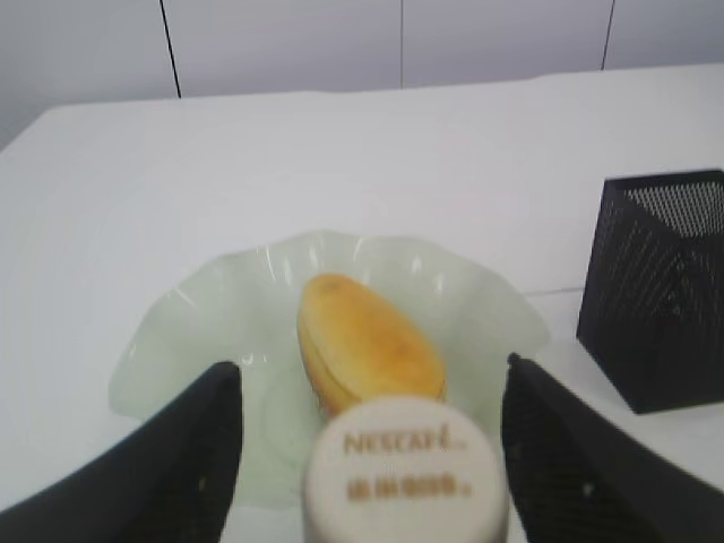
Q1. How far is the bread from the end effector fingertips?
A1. Close to 14.9 cm.

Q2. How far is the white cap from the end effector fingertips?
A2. Close to 3.5 cm.

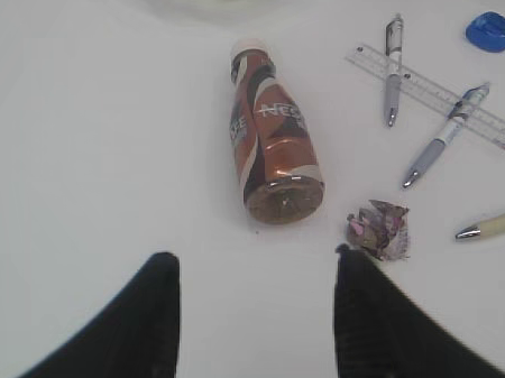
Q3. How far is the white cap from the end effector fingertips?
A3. Close to 36.2 cm.

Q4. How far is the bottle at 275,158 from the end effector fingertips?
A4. Close to 24.7 cm.

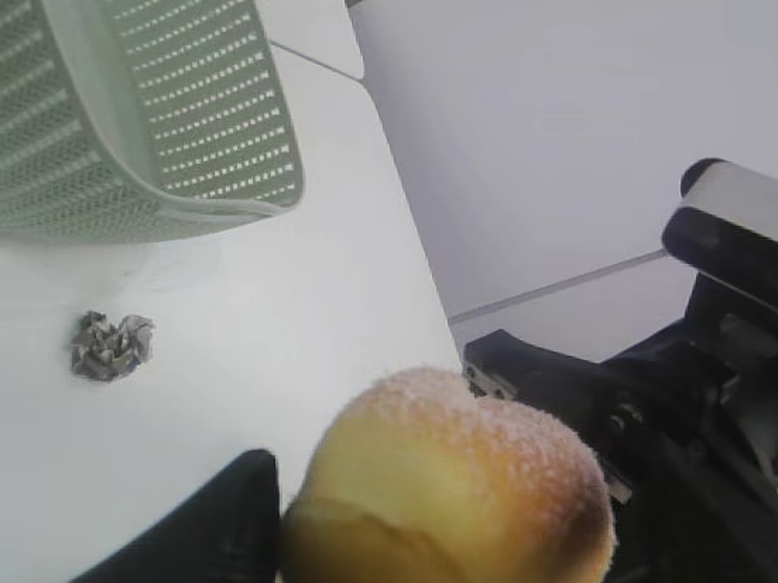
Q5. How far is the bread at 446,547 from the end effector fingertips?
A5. Close to 2.1 cm.

